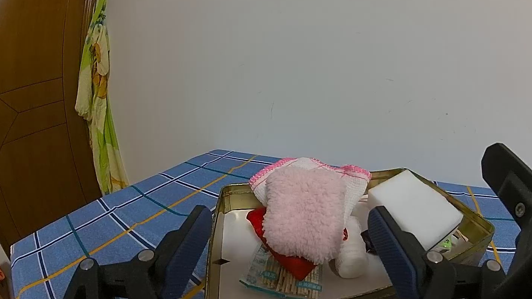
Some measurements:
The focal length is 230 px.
The direct distance between the fluffy pink cloth seen at (304,223) and the white sponge block seen at (420,211) works out to 0.115 m.
The fluffy pink cloth seen at (304,223) is roughly 0.064 m across.
